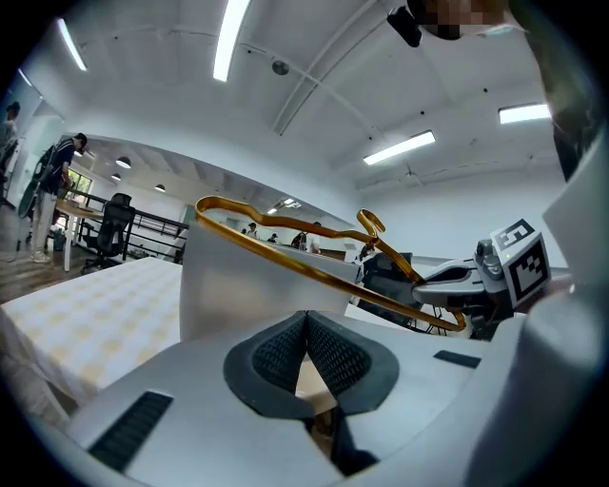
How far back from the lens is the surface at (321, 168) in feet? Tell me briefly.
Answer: The depth is 12.4 feet.
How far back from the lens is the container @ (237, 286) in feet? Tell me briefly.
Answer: The depth is 0.7 feet.
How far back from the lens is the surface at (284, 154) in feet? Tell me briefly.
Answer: The depth is 10.6 feet.
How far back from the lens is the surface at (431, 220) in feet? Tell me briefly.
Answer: The depth is 9.3 feet.
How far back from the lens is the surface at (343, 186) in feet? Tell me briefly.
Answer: The depth is 13.8 feet.
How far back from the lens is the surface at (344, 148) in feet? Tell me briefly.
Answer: The depth is 10.7 feet.
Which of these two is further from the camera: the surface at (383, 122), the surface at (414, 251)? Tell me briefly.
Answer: The surface at (414, 251) is farther.
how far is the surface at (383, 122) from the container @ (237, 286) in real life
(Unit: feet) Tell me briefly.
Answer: 11.6 feet
